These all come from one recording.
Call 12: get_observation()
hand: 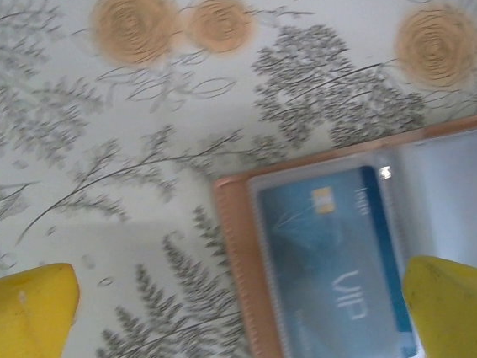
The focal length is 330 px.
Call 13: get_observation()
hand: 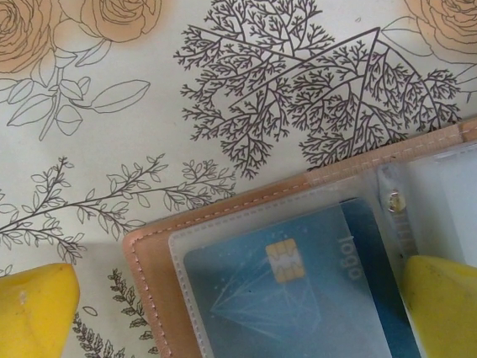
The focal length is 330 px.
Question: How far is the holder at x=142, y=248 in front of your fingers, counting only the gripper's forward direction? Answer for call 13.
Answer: 0.009 meters

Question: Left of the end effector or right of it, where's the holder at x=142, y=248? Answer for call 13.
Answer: left

